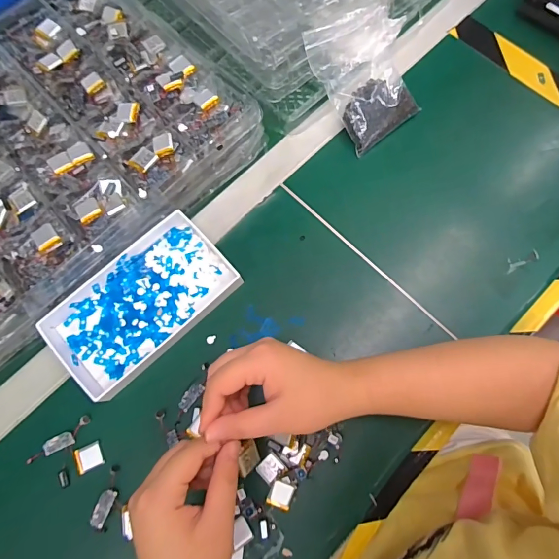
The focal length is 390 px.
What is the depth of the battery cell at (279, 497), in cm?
34.9
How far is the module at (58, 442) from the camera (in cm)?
36.8
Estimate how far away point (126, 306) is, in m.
0.384
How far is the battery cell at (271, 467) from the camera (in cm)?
35.6
